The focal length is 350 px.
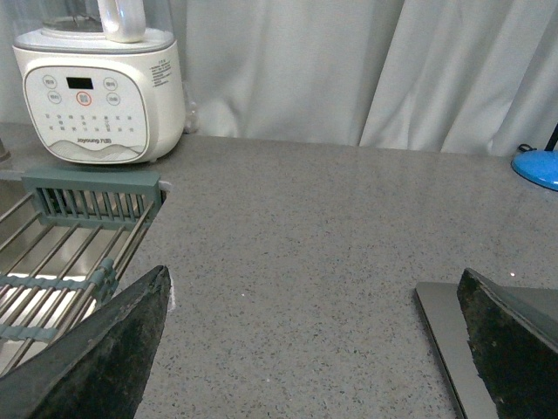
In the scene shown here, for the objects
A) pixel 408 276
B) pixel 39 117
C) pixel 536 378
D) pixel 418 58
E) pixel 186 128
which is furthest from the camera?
pixel 186 128

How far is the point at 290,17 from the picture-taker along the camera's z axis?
1.832 ft

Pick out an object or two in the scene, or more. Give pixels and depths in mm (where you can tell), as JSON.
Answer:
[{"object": "white blender appliance", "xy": [100, 88], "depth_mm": 462}, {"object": "rack", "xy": [60, 254]}, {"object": "laptop", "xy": [444, 341]}]

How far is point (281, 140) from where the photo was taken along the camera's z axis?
680 millimetres

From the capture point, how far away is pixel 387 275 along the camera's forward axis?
380 millimetres

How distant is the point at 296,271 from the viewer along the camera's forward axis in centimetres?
37.7

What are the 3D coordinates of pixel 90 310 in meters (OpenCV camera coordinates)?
(-0.202, 0.103, 0.370)

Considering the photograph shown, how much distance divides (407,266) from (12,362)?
40.8cm

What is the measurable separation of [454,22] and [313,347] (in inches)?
22.21

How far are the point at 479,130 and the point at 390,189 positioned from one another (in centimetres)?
25.6

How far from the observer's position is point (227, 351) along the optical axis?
29.1cm

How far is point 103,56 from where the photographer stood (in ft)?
1.469

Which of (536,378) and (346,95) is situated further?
(346,95)

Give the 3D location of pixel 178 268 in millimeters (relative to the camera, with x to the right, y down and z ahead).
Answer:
(-107, 58, 371)

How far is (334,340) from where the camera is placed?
0.305 metres

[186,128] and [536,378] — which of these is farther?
[186,128]

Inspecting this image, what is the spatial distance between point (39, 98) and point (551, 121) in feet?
2.792

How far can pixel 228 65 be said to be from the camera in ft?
2.039
